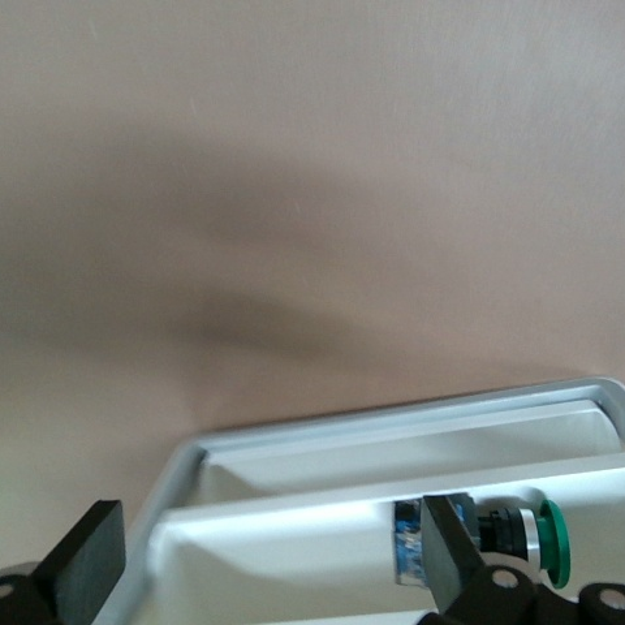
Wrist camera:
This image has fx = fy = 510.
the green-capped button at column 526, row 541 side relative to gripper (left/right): Right
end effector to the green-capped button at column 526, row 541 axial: 6.6 centimetres
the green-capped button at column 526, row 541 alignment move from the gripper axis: Right 11.2 centimetres; down 4.8 centimetres
